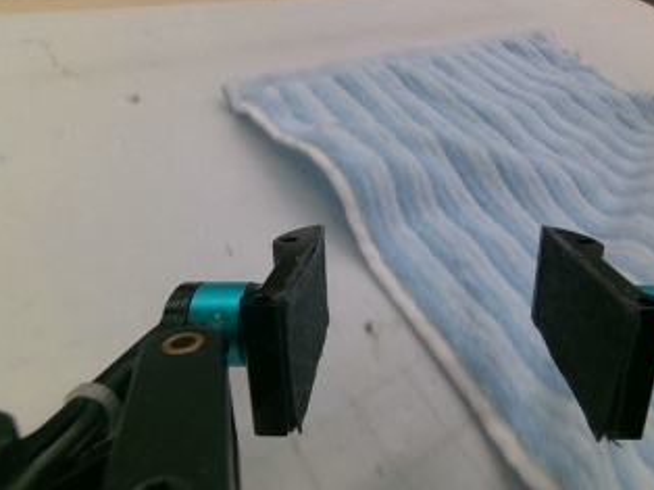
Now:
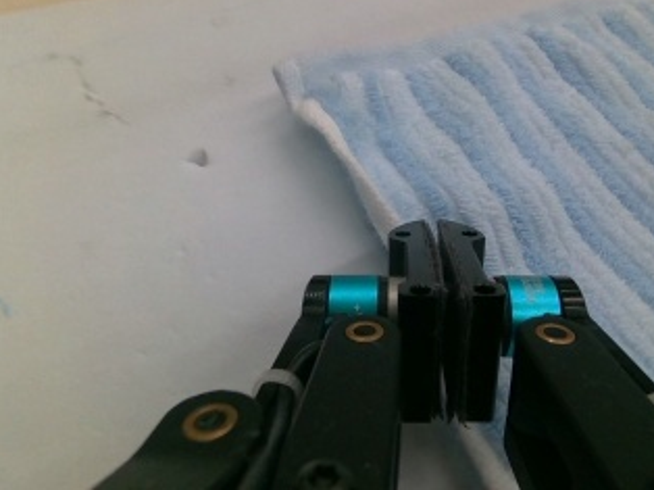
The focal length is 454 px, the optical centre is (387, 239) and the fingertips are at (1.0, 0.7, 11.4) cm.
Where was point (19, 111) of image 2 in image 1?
[3, 67]
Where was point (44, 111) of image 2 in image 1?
[22, 69]
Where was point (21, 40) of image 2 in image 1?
[3, 29]
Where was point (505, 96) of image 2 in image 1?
[372, 98]
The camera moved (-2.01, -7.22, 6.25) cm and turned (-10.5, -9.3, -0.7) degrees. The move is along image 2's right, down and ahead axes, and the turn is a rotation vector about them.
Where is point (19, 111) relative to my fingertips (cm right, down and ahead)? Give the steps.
Match in image 1: (3, 67)
Lens distortion: small
With the camera's turn undone = (3, 67) rotated by (10.5, 9.3, 0.7) degrees = (92, -13)
Disparity in y = -13 - 111 = -124 px
Pixels from centre = -13 - 239 = -252 px
Depth = (focal length · move down - pixels from centre · move ahead) / disparity = (454 · (-7.22) - (-252) · 6.25) / (-124) = (-3277.88 - (-1575)) / (-124) = -1702.88 / (-124) = 13.7 cm
Right of the camera = (x - centre x) · depth / focal length = (19 - 387) · 13.7 / 454 = -11.1 cm
Down from the camera = (y - centre y) · depth / focal length = (111 - 239) · 13.7 / 454 = -3.9 cm
From the fingertips = (right, down, depth) - fingertips = (-11.1, -3.9, 13.7) - (1.0, 0.7, 11.4) = (-12.1, -4.6, 2.3) cm
If I closed now, would that point be between the fingertips? no
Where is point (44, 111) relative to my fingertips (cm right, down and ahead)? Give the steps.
Match in image 1: (22, 69)
Lens distortion: small
With the camera's turn undone = (22, 69) rotated by (10.5, 9.3, 0.7) degrees = (108, -12)
Disparity in y = -12 - 111 = -123 px
Pixels from centre = -12 - 239 = -251 px
Depth = (focal length · move down - pixels from centre · move ahead) / disparity = (454 · (-7.22) - (-251) · 6.25) / (-123) = (-3277.88 - (-1568.75)) / (-123) = -1709.13 / (-123) = 13.9 cm
Right of the camera = (x - centre x) · depth / focal length = (44 - 387) · 13.9 / 454 = -10.5 cm
Down from the camera = (y - centre y) · depth / focal length = (111 - 239) · 13.9 / 454 = -3.9 cm
From the fingertips = (right, down, depth) - fingertips = (-10.5, -3.9, 13.9) - (1.0, 0.7, 11.4) = (-11.5, -4.6, 2.5) cm
If I closed now, would that point be between the fingertips? no
